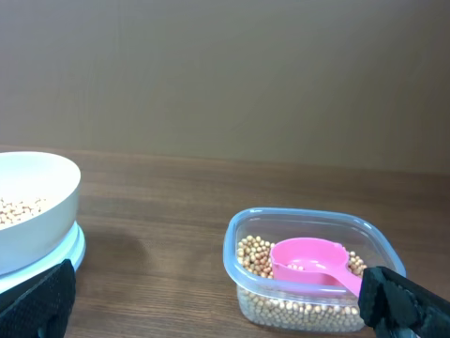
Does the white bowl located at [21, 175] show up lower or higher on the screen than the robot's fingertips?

higher

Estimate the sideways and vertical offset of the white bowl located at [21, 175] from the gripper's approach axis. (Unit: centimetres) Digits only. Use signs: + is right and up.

[-24.7, -8.8]

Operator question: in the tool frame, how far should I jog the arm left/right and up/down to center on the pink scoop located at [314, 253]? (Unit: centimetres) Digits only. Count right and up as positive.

[9.6, -14.4]

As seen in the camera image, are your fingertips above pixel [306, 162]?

no

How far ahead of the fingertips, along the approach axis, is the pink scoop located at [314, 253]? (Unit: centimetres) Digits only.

18.3

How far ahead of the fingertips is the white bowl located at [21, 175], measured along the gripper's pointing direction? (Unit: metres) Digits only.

0.257

